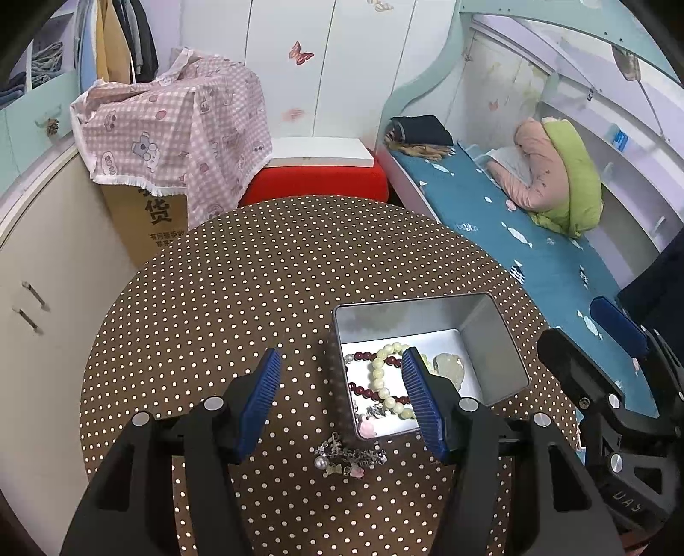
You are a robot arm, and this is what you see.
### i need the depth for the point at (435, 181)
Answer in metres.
Roughly 1.088 m from the viewpoint.

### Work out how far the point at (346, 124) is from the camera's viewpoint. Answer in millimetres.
It's roughly 1316 mm from the lens.

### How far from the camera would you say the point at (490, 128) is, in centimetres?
Approximately 135.8 cm.

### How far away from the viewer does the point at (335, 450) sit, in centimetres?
I'd estimate 17.9 cm.

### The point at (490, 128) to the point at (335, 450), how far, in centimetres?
196.9 cm or so.

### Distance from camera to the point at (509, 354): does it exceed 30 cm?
no

